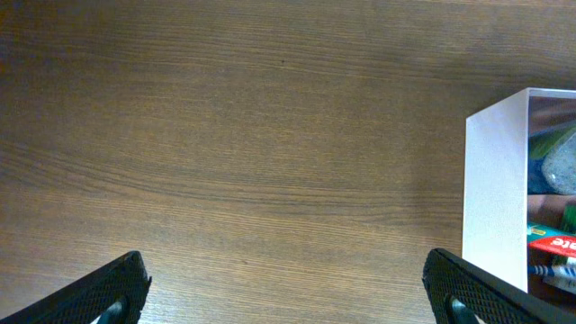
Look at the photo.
[request] How far does the point at [142, 200] sit from the point at [284, 220]?
[A] 19 inches
[B] 11 inches
[C] 7 inches
[reply] C
[request] Report the depth value at the point at [284, 220].
[A] 4 inches
[B] 24 inches
[C] 7 inches
[D] 13 inches
[reply] D
[request] How far into the scene is the point at [535, 144], counting from the camera?
[A] 7 inches
[B] 10 inches
[reply] B
